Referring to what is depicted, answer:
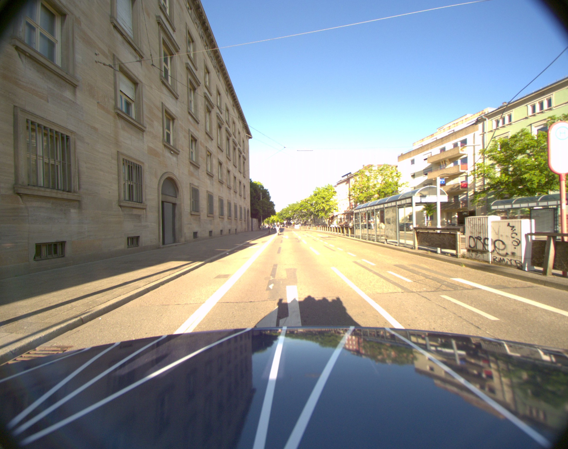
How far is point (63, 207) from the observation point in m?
6.69

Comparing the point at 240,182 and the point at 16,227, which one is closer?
the point at 16,227

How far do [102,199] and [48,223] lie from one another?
83.7 inches

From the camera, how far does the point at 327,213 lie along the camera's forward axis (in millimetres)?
65224

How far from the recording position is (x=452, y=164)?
32259 mm

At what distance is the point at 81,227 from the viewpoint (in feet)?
23.9

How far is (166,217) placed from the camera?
1282 centimetres

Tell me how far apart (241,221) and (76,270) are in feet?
86.2

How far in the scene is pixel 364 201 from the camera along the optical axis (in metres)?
47.4

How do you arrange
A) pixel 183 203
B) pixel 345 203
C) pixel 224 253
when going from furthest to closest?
pixel 345 203, pixel 183 203, pixel 224 253

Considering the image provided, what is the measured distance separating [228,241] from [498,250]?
16.8 metres

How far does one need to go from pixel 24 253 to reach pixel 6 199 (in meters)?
1.53

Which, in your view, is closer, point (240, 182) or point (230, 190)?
point (230, 190)

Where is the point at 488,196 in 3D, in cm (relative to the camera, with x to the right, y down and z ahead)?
(2832, -426, 2777)

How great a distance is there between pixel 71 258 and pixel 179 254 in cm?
406

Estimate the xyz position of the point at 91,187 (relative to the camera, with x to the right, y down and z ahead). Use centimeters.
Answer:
(-744, -151, 767)

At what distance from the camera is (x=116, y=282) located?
566cm

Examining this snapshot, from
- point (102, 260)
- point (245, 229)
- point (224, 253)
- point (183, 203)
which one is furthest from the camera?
point (245, 229)

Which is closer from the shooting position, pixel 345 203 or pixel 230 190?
pixel 230 190

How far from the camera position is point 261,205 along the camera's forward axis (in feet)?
176

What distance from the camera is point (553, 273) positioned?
15.3 ft

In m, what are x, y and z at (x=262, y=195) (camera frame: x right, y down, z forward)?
(-6.53, -9.22, 58.04)

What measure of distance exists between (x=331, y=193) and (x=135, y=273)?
2438 inches
